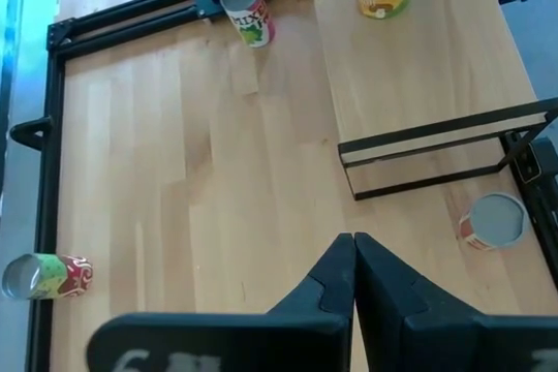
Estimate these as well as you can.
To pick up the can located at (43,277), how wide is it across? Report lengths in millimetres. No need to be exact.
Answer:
60
